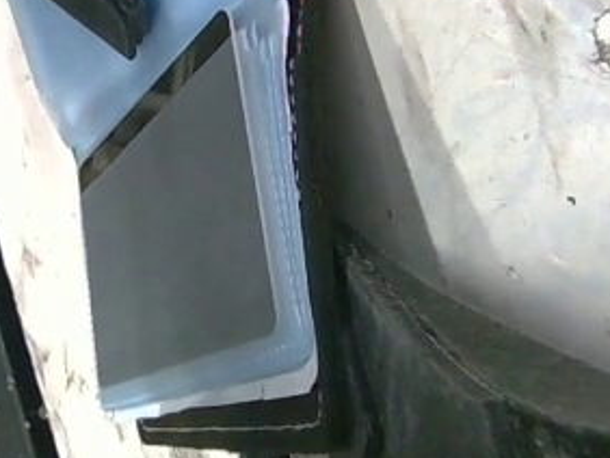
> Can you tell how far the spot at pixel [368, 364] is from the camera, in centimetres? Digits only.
12
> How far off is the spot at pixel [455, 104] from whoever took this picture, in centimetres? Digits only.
13
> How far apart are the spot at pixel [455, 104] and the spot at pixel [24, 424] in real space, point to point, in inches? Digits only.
9
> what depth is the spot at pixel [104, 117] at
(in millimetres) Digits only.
188
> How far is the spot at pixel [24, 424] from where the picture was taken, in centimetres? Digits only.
30
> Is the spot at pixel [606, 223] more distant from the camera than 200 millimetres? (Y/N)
N.
